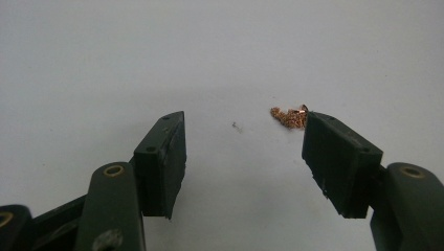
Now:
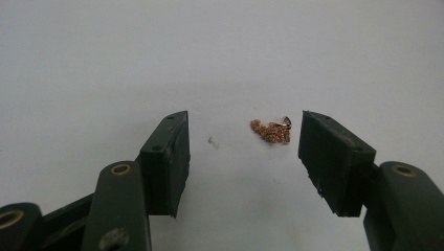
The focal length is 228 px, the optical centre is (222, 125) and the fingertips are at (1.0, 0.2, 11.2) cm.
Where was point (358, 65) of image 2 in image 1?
[369, 60]
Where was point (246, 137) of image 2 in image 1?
[267, 123]
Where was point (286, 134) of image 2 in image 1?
[304, 120]
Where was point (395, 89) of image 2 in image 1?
[407, 82]
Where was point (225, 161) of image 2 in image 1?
[248, 143]
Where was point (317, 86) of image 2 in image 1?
[331, 78]
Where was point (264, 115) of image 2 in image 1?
[282, 103]
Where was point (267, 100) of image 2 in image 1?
[285, 90]
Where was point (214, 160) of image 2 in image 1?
[238, 142]
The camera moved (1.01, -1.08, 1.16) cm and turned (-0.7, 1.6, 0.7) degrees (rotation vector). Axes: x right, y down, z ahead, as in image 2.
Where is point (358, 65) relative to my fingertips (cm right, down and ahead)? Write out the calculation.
Same point in image 1: (369, 60)
Lens distortion: small
Corrected for the turn = (369, 60) rotated by (0.7, -1.6, -0.7) degrees = (360, 56)
Disparity in y = 56 - 65 = -9 px, too small to triangulate
Depth ≈ 18.8 cm
Right of the camera ≈ 11.4 cm
Down from the camera ≈ -5.0 cm
Offset = (right, down, depth) - fingertips = (11.4, -5.0, 18.8) - (1.0, 0.2, 11.2) = (10.4, -5.2, 7.6) cm
Between the fingers? no
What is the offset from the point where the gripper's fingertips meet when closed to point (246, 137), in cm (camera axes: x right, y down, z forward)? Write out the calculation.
Same point in image 1: (267, 123)
Lens distortion: small
Corrected for the turn = (267, 123) rotated by (0.7, -1.6, -0.7) degrees = (260, 120)
Disparity in y = 120 - 137 = -17 px
Pixels from centre = 120 - 125 = -5 px
Depth = (focal length × move down - pixels from centre × move ahead) / disparity = (228 × (-1.08) - (-5) × 1.16) / (-17) = (-246.24 - (-5.8)) / (-17) = -240.44 / (-17) = 14.1 cm
Right of the camera = (x - centre x) × depth / focal length = (246 - 222) × 14.1 / 228 = 1.5 cm
Down from the camera = (y - centre y) × depth / focal length = (137 - 125) × 14.1 / 228 = 0.7 cm
Offset = (right, down, depth) - fingertips = (1.5, 0.7, 14.1) - (1.0, 0.2, 11.2) = (0.5, 0.5, 2.9) cm
Between the fingers? no
